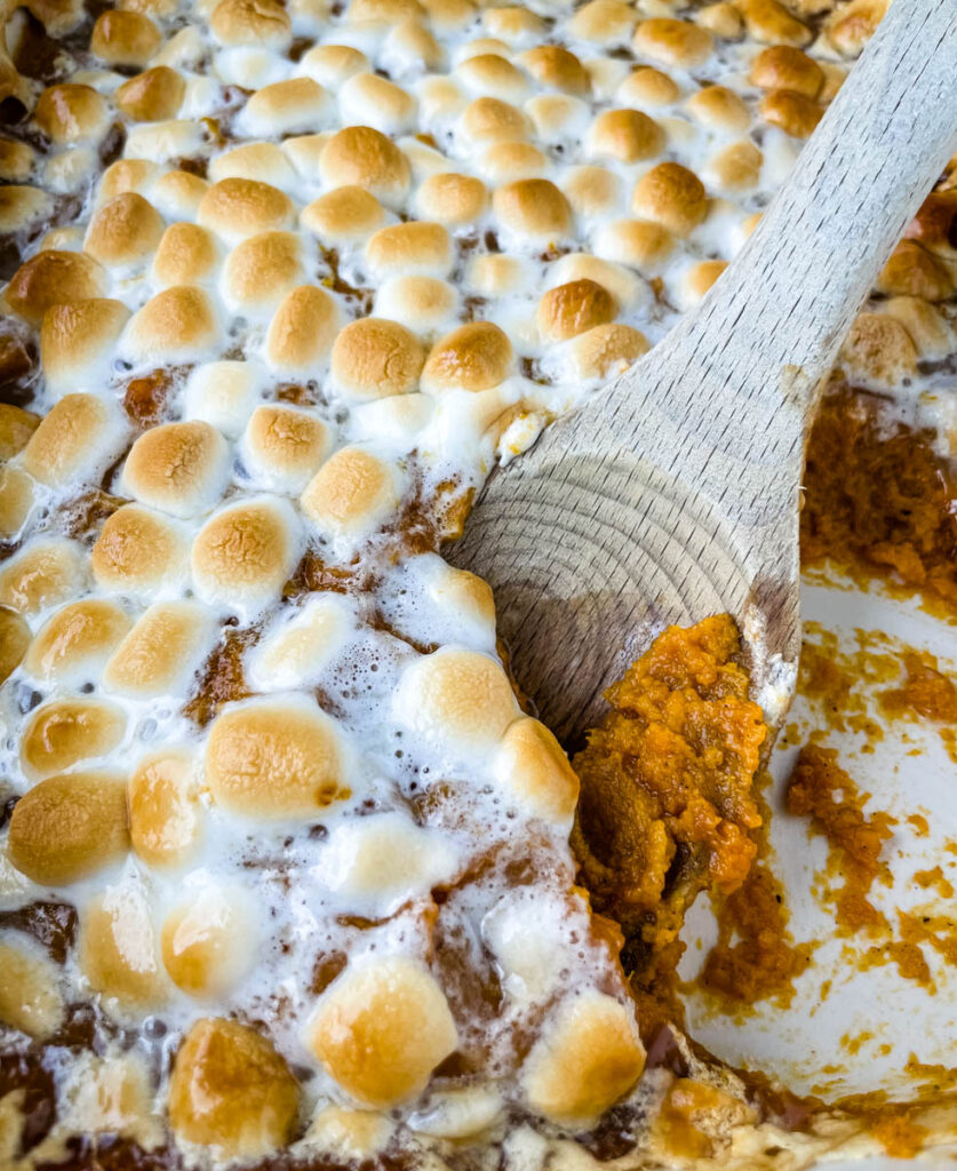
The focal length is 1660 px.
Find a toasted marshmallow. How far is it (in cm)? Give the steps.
Pixel: (382, 1030)
Edge pixels: (347, 1092), (420, 966)
Size in pixels = sqrt((420 - 347)**2 + (1092 - 966)**2) = 146 px
Physical size ~ 1.6 cm
Depth = focal length * physical size / size in pixels = 1660 * 1.6 / 146 = 18.2 cm
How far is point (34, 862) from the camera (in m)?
0.19
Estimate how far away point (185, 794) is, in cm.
19.2
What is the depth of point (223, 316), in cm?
23.8
